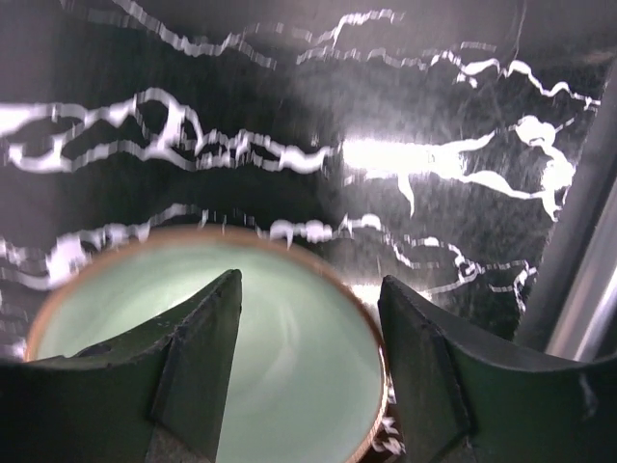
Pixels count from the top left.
the pale green bowl at (307, 393) fingertip range (m)	0.065
